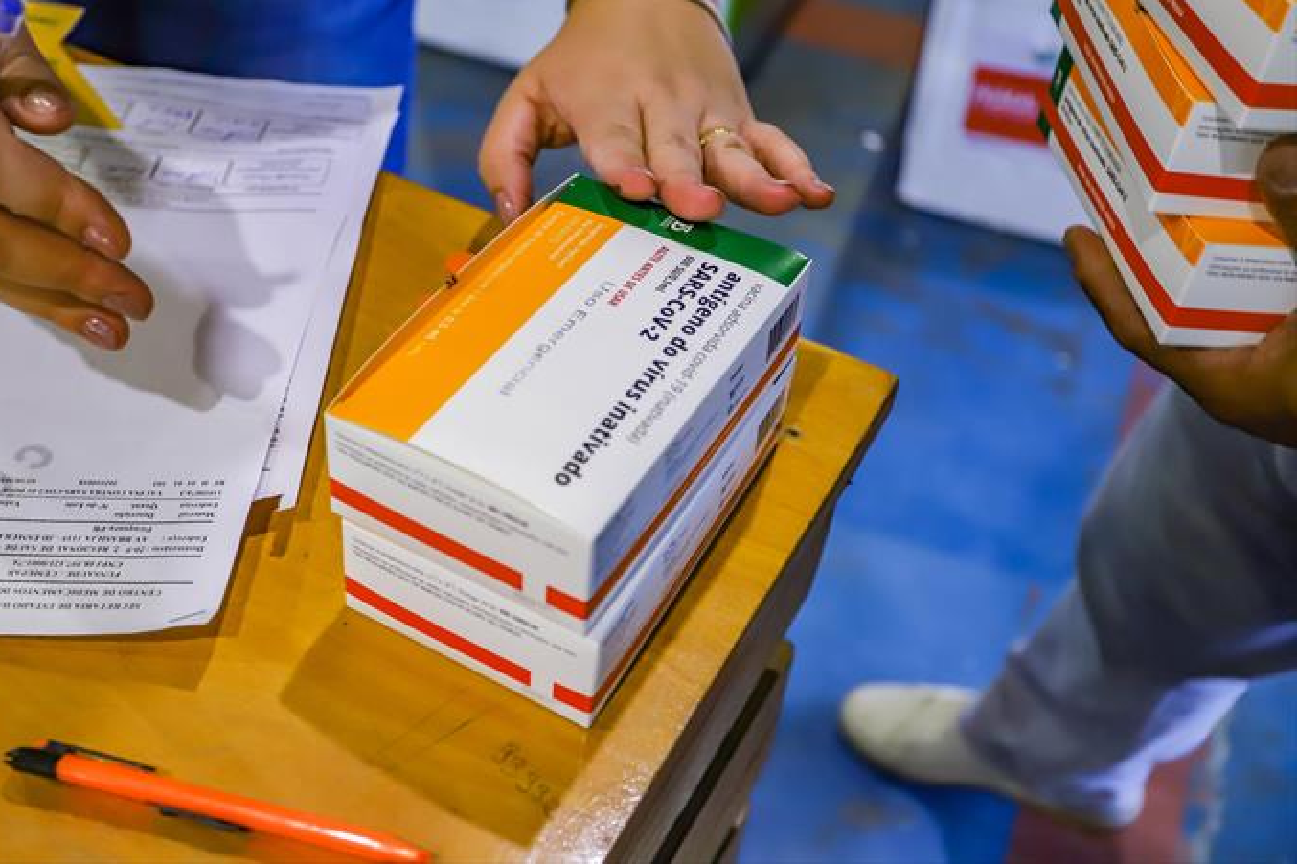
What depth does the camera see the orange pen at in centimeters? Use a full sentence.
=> The range from the camera to the orange pen is 61.1 cm.
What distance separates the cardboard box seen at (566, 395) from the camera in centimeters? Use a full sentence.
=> The camera sees the cardboard box seen at (566, 395) at a depth of 61.4 cm.
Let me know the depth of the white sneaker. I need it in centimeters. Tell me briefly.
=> The white sneaker sits 121.3 cm from the camera.
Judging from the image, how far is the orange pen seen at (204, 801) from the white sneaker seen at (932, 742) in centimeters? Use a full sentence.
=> The actual distance between the orange pen seen at (204, 801) and the white sneaker seen at (932, 742) is close to 72.3 cm.
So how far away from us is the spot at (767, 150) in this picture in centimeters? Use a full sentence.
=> Measured from the camera, the spot at (767, 150) is 76.5 cm away.
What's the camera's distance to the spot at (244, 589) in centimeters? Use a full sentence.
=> The z-distance from the camera to the spot at (244, 589) is 67.8 cm.
